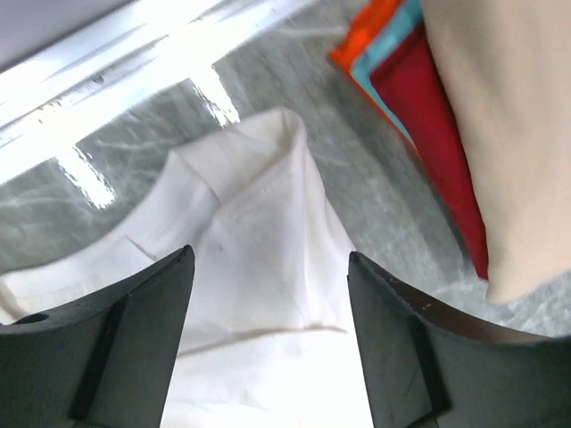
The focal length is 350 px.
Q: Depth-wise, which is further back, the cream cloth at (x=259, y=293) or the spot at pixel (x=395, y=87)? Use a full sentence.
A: Of the cream cloth at (x=259, y=293) and the spot at pixel (x=395, y=87), the more distant from the viewpoint is the cream cloth at (x=259, y=293).
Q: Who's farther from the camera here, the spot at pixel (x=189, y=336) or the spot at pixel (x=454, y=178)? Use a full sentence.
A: Measured from the camera, the farther of the spot at pixel (x=189, y=336) and the spot at pixel (x=454, y=178) is the spot at pixel (x=189, y=336).
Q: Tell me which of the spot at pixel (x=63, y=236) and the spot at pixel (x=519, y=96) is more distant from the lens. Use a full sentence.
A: Of the two, the spot at pixel (x=63, y=236) and the spot at pixel (x=519, y=96), the farther is the spot at pixel (x=63, y=236).
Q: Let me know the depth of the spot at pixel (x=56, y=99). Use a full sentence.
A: The spot at pixel (x=56, y=99) is at a depth of 19.3 cm.
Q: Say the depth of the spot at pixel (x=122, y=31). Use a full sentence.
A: The depth at the spot at pixel (x=122, y=31) is 19.3 cm.
